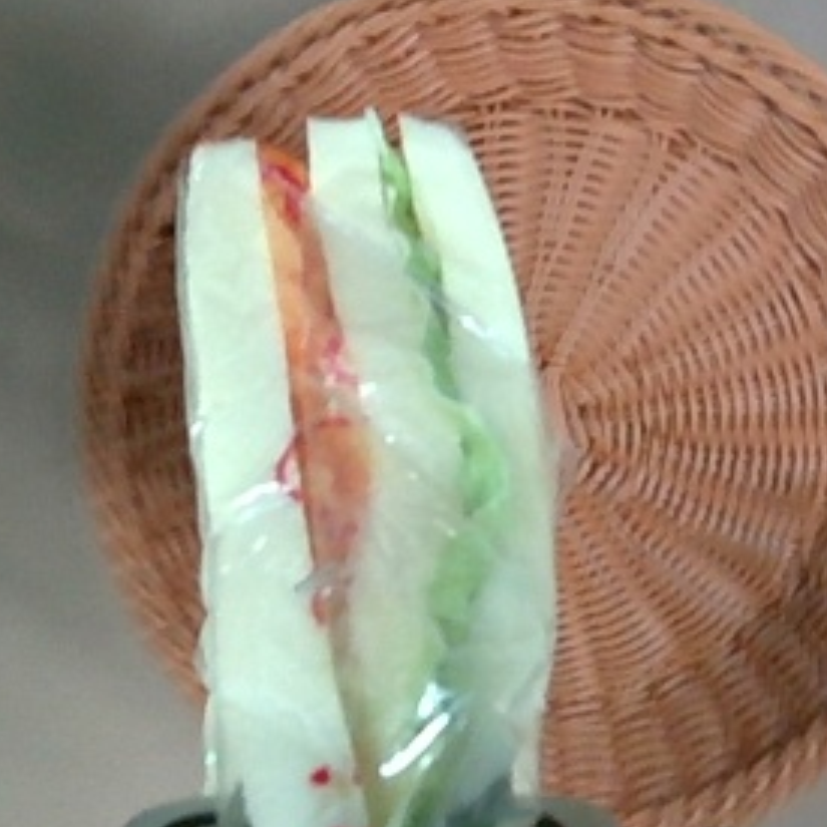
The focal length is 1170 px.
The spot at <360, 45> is 47 mm above the table.
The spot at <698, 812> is 50 mm above the table.
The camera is 407 mm above the table.
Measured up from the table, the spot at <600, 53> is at 35 mm.
